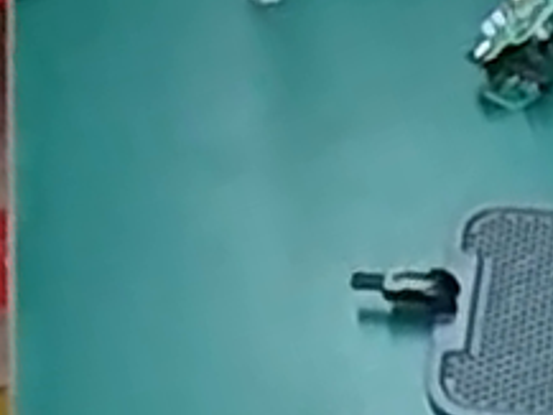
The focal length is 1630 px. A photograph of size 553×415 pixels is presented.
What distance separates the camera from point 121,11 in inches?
22.99

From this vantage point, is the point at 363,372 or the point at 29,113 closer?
the point at 363,372

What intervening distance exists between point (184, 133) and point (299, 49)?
0.052 meters

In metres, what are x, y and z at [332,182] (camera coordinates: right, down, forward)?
(0.018, -0.008, 0.527)

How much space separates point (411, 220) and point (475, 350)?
53mm

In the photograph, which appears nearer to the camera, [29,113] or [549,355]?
[549,355]

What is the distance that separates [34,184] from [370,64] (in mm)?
118

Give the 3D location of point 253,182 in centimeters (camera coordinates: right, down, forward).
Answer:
(-0.7, -0.8, 53.0)

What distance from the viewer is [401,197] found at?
1.692ft

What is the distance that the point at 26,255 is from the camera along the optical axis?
0.515 metres

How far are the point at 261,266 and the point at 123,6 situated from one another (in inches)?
5.04

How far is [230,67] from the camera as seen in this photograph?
1.845ft

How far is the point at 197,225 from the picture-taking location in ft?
1.714

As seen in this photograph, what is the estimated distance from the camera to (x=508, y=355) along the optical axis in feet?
1.549

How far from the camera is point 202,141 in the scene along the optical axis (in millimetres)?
542

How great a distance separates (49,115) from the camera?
1.799ft

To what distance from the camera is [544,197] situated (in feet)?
1.662

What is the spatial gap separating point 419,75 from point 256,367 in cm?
12.2

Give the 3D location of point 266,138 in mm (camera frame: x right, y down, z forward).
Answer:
(-3, -23, 541)

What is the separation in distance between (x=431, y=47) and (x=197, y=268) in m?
0.113
